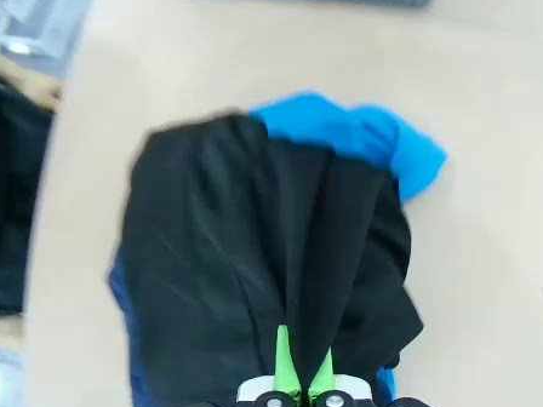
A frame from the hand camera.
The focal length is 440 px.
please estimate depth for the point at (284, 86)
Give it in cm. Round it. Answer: About 43 centimetres.
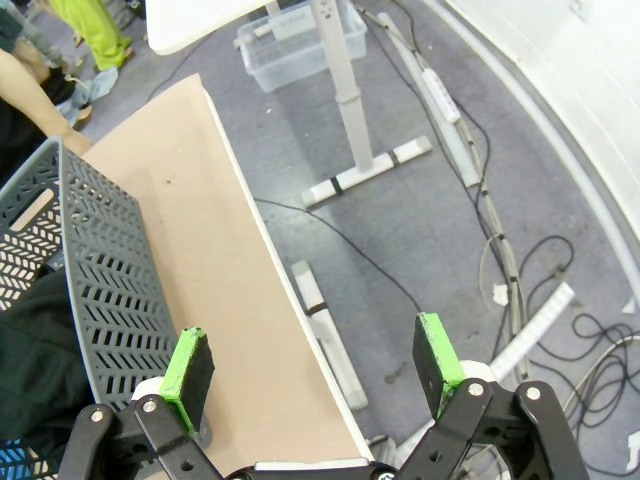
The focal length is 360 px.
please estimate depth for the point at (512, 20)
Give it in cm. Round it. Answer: About 103 centimetres.
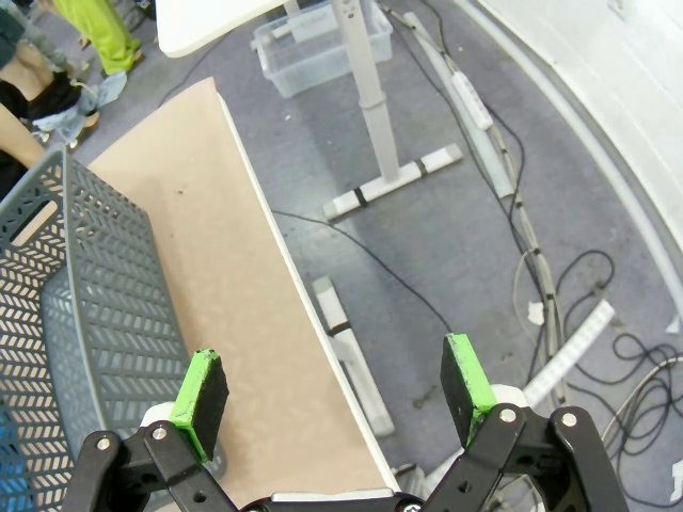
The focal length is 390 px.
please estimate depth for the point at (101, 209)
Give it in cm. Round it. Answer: About 28 centimetres.
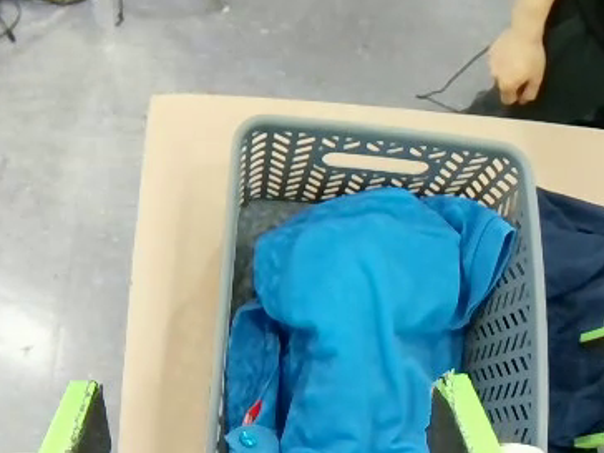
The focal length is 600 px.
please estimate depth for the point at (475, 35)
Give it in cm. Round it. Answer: About 173 centimetres.
